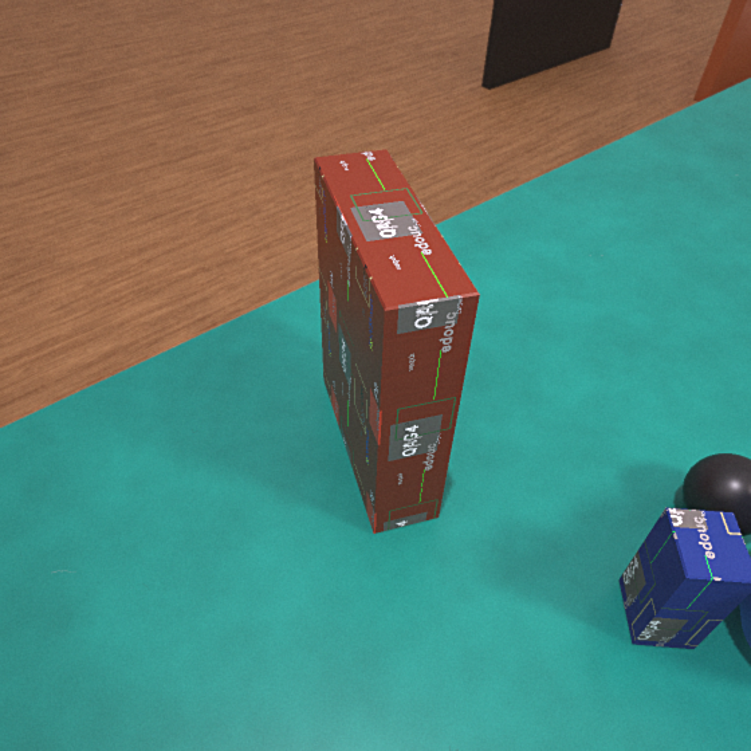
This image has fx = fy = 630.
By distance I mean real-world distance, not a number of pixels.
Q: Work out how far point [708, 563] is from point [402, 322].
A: about 0.155 metres
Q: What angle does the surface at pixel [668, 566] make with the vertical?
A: about 0 degrees
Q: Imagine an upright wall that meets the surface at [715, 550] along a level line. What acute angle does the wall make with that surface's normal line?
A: about 0 degrees
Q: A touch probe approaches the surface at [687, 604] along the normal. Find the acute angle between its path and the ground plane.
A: about 0 degrees
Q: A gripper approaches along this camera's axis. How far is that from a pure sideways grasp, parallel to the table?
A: about 46 degrees
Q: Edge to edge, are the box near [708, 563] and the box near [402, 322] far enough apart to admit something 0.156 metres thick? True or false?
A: false
